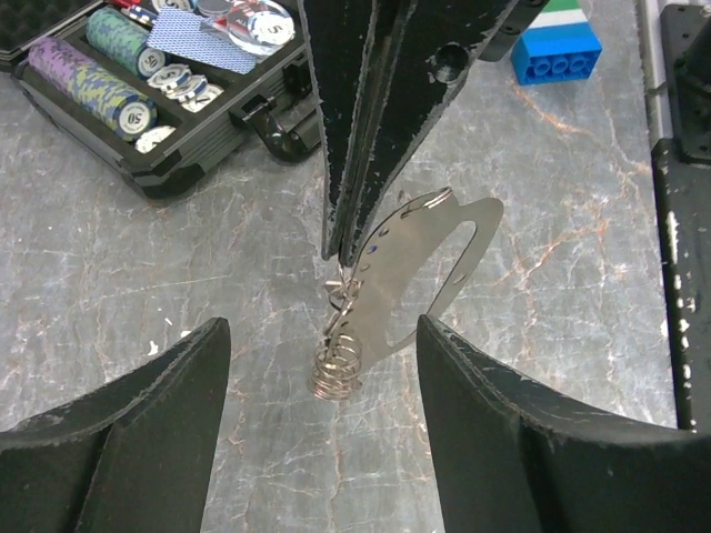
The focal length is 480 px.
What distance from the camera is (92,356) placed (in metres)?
0.337

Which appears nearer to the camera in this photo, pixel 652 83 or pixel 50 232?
pixel 50 232

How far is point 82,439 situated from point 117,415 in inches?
0.58

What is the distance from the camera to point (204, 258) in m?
0.373

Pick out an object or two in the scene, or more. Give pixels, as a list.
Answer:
- keyring (427, 250)
- small wire coil ring (338, 372)

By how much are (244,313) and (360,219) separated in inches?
8.89

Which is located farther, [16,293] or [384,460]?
[16,293]

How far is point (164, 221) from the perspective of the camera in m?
0.391

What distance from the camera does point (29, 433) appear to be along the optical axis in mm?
66

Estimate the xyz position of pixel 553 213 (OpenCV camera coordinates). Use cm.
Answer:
(15.5, -4.1, 38.6)

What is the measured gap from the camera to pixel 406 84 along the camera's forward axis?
0.371ft

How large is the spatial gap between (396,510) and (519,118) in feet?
1.105

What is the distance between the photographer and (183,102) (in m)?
0.393

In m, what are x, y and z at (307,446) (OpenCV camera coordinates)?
(-0.031, 0.116, 0.306)

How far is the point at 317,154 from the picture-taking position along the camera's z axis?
1.379 ft

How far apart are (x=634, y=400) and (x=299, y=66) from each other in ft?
1.135

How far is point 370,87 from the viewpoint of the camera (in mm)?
116

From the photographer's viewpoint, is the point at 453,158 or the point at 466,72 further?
the point at 453,158
